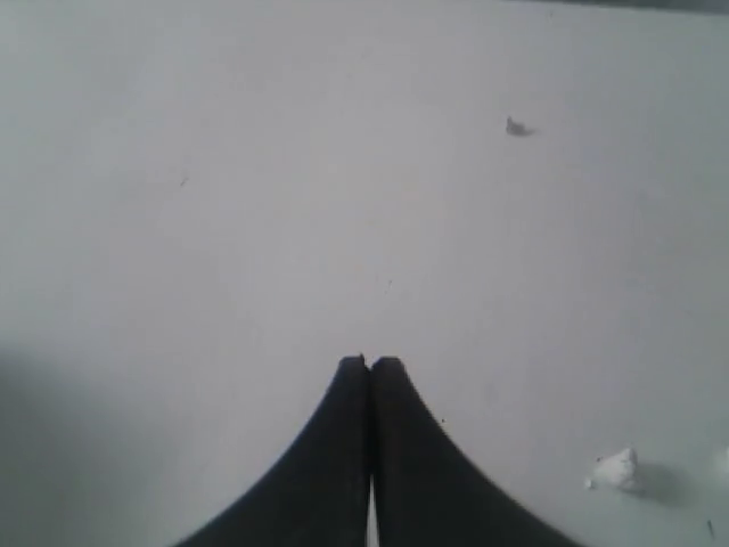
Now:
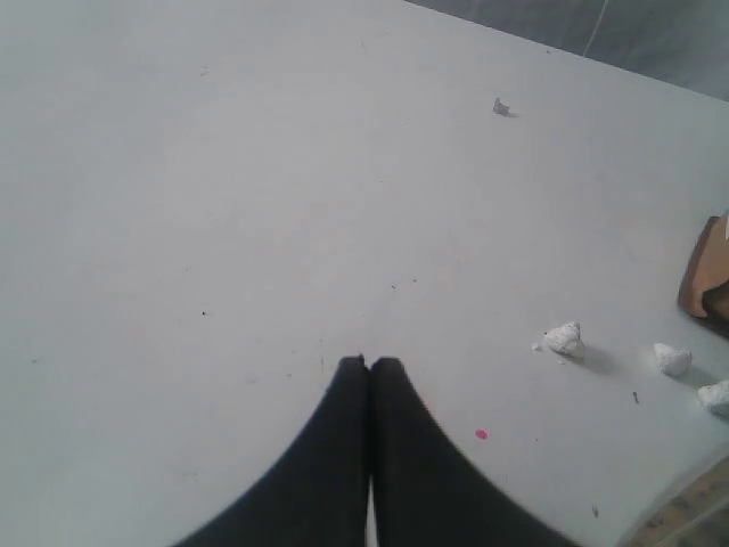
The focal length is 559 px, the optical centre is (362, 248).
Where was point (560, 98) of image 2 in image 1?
[583, 88]
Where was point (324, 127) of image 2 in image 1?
[319, 219]
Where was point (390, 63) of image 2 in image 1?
[381, 98]
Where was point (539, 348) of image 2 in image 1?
[593, 485]
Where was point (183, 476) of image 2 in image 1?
out of view
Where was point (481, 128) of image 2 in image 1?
[493, 165]
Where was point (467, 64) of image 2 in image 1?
[468, 70]
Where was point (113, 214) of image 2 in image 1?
[118, 412]
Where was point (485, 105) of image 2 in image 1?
[495, 128]
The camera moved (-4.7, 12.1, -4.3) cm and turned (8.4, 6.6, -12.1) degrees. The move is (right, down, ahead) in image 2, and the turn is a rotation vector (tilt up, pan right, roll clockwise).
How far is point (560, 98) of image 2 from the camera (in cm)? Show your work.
In image 1: (583, 88)
Lens distortion: small
Corrected for the turn = (583, 88) rotated by (-8.4, -6.6, 12.1) degrees = (526, 217)
Shift in y = 217 - 98 = 119 px
Pixels from centre = 217 - 248 = -31 px
Depth = (focal length * move down - pixels from centre * move ahead) / shift = (559 * 12.1 - (-31) * (-4.3)) / 119 = (6763.9 - 133.3) / 119 = 6630.6 / 119 = 55.7 cm
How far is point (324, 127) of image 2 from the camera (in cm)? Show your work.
In image 1: (319, 219)
Lens distortion: small
Corrected for the turn = (319, 219) rotated by (-8.4, -6.6, 12.1) degrees = (252, 285)
Shift in y = 285 - 127 = 158 px
Pixels from centre = 285 - 248 = 37 px
Depth = (focal length * move down - pixels from centre * move ahead) / shift = (559 * 12.1 - 37 * (-4.3)) / 158 = (6763.9 - (-159.1)) / 158 = 6923 / 158 = 43.8 cm
